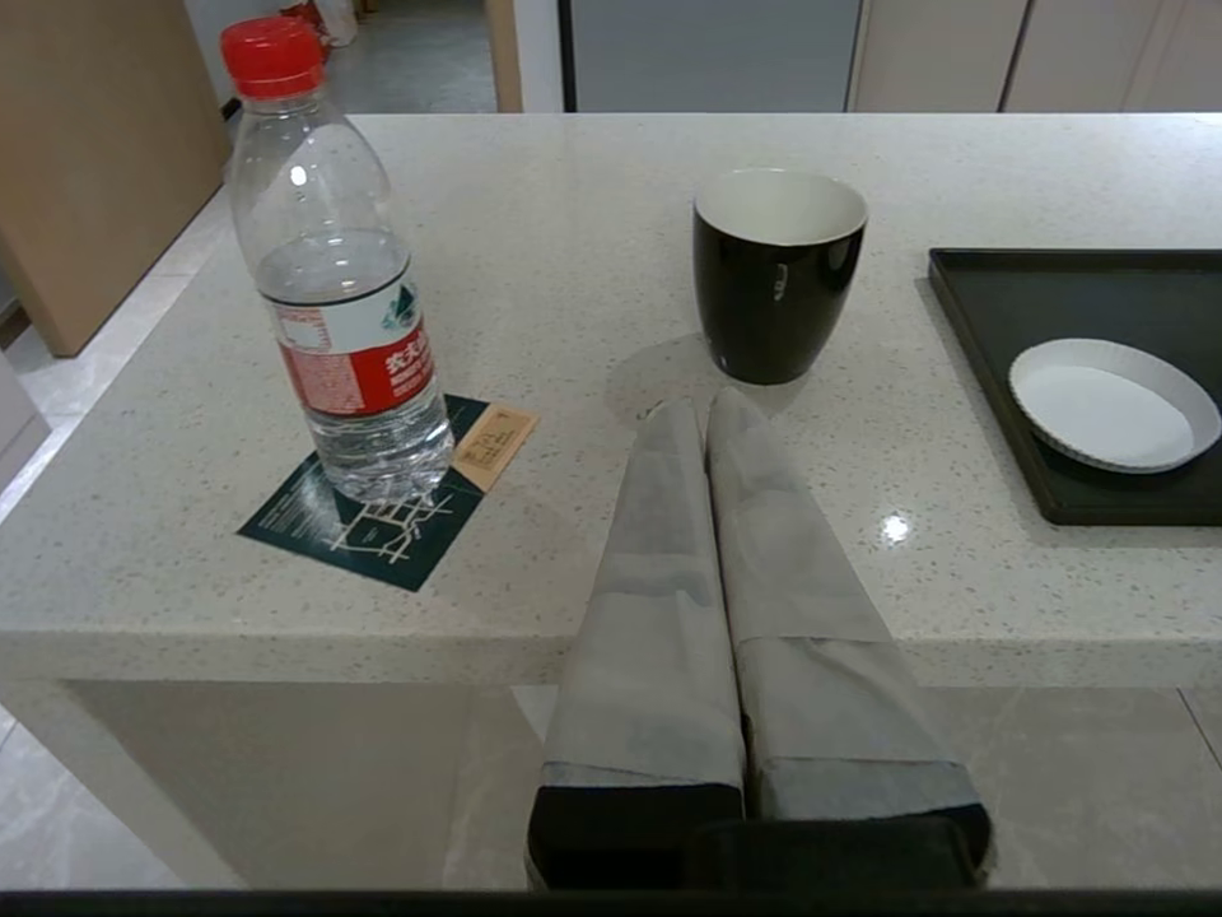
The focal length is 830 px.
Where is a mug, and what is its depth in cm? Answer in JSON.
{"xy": [780, 218], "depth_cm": 47.2}
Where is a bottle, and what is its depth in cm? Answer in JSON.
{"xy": [322, 246], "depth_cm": 31.0}
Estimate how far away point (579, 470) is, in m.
0.420
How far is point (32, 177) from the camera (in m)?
1.605
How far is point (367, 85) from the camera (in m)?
3.116
